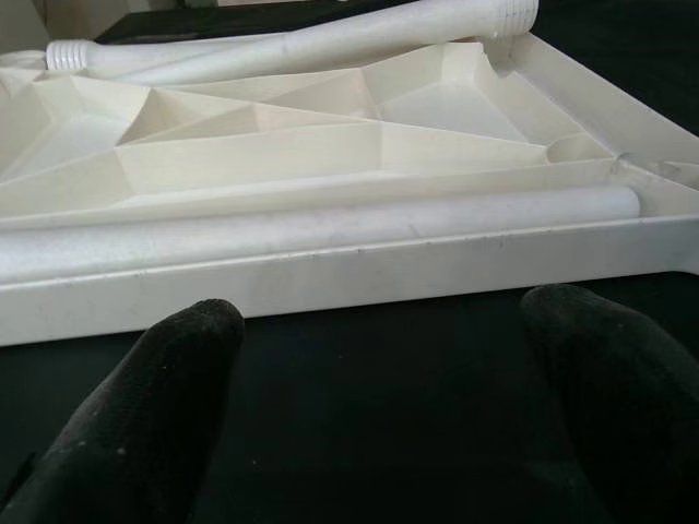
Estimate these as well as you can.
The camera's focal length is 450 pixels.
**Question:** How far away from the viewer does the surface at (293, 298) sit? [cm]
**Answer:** Somewhere near 17.0 centimetres.

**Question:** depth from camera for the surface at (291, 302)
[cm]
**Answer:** Maybe 17.2 centimetres.

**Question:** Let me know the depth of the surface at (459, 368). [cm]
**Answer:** Close to 16.4 centimetres.

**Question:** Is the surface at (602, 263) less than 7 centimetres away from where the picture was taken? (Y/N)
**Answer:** N

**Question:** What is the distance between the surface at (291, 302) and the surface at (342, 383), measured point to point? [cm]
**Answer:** It's about 3.6 centimetres.

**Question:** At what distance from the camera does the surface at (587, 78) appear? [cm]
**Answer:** 28.1 centimetres.

